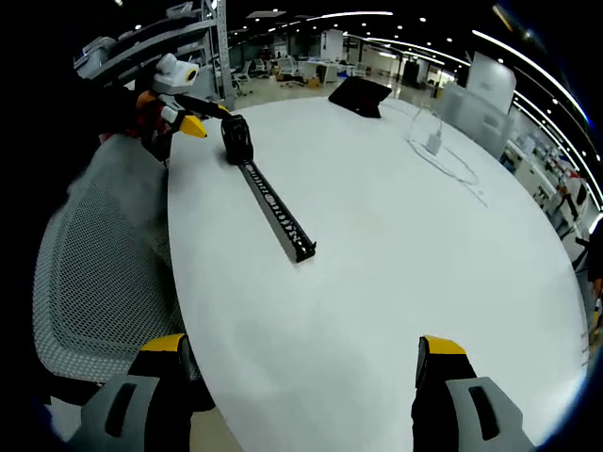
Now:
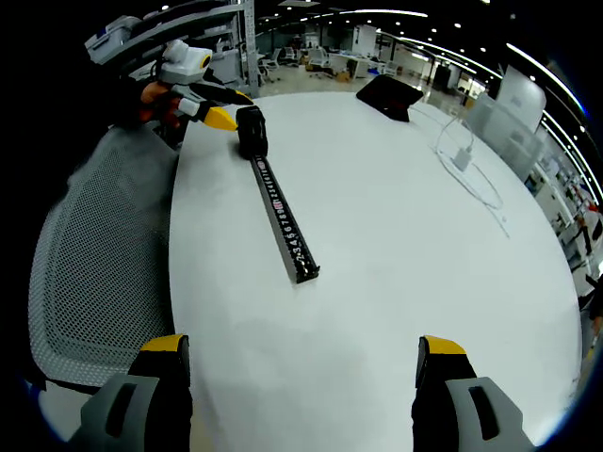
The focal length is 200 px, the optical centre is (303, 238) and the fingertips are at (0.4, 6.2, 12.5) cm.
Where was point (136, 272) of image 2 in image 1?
[139, 272]
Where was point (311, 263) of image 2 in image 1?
[307, 242]
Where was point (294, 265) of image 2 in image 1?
[292, 245]
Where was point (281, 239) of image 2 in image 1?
[277, 226]
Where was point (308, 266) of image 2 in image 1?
[305, 245]
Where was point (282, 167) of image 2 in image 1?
[268, 167]
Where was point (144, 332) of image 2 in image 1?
[150, 327]
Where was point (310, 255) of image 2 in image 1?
[305, 236]
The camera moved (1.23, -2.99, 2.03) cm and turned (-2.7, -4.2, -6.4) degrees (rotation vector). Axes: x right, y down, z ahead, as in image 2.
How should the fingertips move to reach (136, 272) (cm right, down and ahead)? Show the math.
In image 1: (139, 272)
Lens distortion: too large to triangulate
Estimated depth ≈ 17.7 cm
Right of the camera ≈ -20.3 cm
Down from the camera ≈ 4.1 cm
From the fingertips = (right, down, depth) − fingertips = (-20.3, 4.1, 17.7) − (0.4, 6.2, 12.5) = (-20.7, -2.1, 5.2) cm
Between the fingers? no
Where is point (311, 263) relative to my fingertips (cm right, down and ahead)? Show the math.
In image 1: (307, 242)
Lens distortion: small
Without the rotation = (307, 242) rotated by (2.7, 4.2, 6.4) degrees = (322, 234)
Shift in y = 234 − 263 = -29 px
Pixels from centre = 234 − 238 = -4 px
Depth = (focal length × move down − pixels from centre × move ahead) ÷ shift = (200 × (-2.99) − (-4) × 2.03) ÷ (-29) = (-598 − (-8.12)) ÷ (-29) = -589.88 ÷ (-29) = 20.3 cm
Right of the camera = (x − centre x) × depth ÷ focal length = (311 − 303) × 20.3 ÷ 200 = 0.8 cm
Down from the camera = (y − centre y) × depth ÷ focal length = (263 − 238) × 20.3 ÷ 200 = 2.5 cm
From the fingertips = (right, down, depth) − fingertips = (0.8, 2.5, 20.3) − (0.4, 6.2, 12.5) = (0.4, -3.7, 7.8) cm
Between the fingers? no
